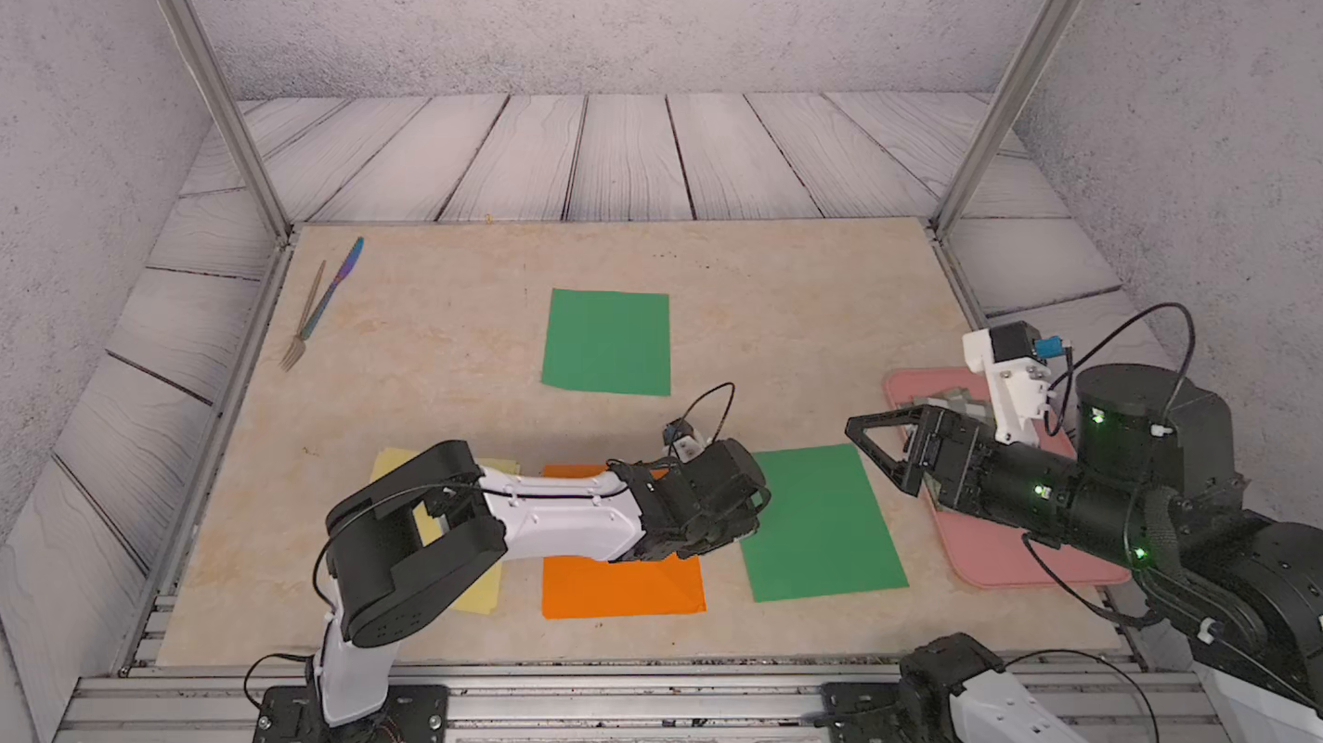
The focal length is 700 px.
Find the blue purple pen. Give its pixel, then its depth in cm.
(355, 251), 121.0 cm
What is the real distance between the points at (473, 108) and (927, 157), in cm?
75.3
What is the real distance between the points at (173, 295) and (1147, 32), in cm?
126.5
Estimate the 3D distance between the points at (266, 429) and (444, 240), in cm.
42.2
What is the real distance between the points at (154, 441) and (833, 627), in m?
0.871
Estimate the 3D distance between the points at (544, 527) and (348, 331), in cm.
66.1
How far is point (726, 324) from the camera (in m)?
1.095
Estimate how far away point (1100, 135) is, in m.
0.911
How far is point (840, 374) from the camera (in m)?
1.034
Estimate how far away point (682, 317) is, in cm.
112.1
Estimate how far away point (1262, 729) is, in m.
0.371
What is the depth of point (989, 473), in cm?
49.4
